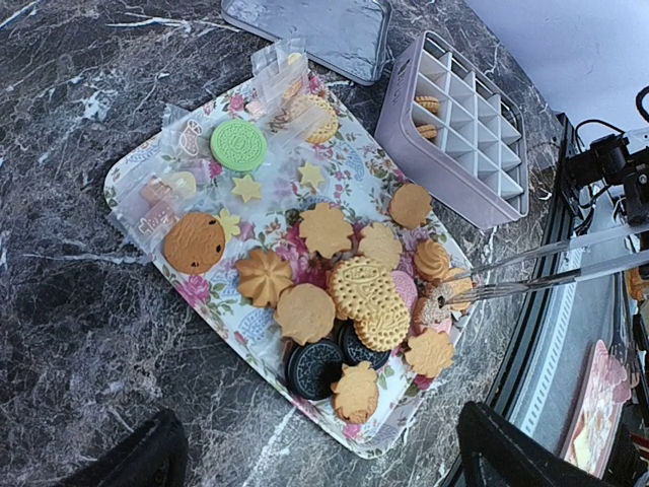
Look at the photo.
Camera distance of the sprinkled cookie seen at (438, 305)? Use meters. 0.294 m
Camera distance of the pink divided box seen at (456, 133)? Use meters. 0.313 m
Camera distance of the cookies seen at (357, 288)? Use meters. 0.244 m
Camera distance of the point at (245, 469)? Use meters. 0.210 m
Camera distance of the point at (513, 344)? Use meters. 0.359 m
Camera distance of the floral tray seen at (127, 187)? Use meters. 0.207 m
